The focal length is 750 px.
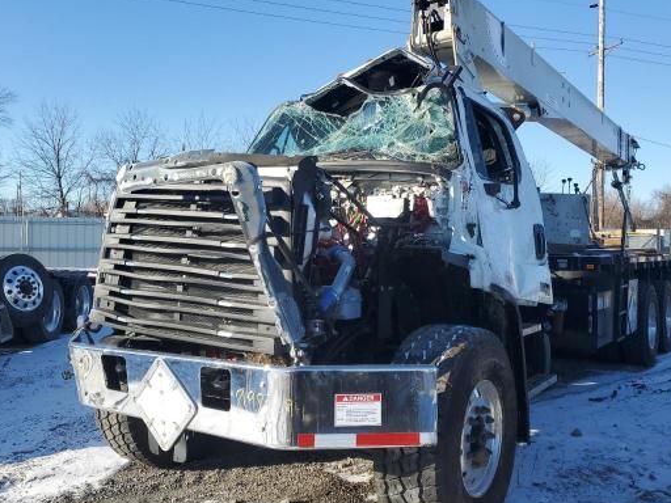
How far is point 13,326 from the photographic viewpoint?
1102cm

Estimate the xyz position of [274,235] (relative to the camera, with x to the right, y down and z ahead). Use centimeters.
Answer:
(-28, -8, 349)

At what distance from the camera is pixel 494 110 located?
5.56 meters

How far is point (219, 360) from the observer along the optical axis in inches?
141

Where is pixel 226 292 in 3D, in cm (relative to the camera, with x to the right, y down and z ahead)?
(-53, 20, 365)

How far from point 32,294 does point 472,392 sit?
29.6ft

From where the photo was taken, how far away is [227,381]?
360cm

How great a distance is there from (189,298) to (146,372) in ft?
1.52

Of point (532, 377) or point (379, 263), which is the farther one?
point (532, 377)

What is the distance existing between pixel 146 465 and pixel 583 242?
688cm

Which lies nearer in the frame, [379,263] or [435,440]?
[435,440]

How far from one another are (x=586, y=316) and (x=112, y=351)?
511 centimetres

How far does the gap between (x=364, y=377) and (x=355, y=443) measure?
1.02 ft

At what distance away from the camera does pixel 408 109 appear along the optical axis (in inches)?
203

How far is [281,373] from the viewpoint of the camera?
338 centimetres

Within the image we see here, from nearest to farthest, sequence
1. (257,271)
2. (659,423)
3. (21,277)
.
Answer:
(257,271)
(659,423)
(21,277)

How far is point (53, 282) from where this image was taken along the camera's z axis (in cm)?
1178

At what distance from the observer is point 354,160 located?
484cm

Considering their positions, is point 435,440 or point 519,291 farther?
point 519,291

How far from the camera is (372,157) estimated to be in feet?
16.1

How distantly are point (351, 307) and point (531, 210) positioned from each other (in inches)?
94.0

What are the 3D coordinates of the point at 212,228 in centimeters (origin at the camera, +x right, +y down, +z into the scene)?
(-59, -11, 363)

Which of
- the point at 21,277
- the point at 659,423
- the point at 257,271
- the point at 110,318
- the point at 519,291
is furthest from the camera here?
the point at 21,277
